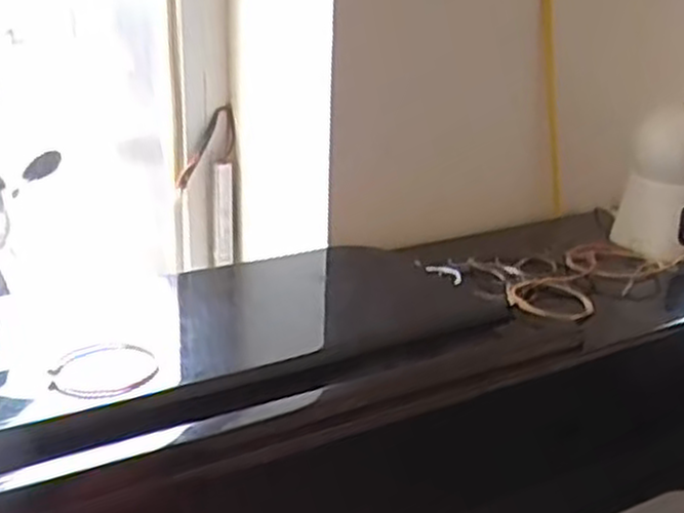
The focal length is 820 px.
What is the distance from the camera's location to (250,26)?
784mm

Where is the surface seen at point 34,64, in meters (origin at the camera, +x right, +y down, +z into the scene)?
(-0.626, -0.391, 1.663)

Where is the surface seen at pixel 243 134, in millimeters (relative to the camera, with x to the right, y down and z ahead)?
(-100, -124, 833)

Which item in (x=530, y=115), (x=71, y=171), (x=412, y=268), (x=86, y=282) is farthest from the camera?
(x=71, y=171)

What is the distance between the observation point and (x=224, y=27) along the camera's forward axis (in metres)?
0.815

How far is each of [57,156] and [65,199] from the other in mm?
92

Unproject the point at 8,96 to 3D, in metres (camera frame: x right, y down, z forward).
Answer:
(-0.666, -0.318, 1.632)

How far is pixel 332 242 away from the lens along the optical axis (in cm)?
71.9

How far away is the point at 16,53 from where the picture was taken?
5.418ft

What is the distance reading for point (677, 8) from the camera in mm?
837

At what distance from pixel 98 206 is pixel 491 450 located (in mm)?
971

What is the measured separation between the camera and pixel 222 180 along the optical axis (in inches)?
33.48

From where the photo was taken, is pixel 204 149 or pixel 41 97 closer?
pixel 204 149

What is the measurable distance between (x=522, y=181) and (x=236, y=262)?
1.018 feet

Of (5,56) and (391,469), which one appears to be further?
(5,56)

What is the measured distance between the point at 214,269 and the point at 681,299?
471 mm

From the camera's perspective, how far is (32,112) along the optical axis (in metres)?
1.649

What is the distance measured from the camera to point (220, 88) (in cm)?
83.1

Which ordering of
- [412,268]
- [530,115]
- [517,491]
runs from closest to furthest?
1. [412,268]
2. [530,115]
3. [517,491]

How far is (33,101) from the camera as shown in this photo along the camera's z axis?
5.415 feet

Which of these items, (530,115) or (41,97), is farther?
(41,97)

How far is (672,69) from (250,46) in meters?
0.436

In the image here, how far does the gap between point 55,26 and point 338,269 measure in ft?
4.185
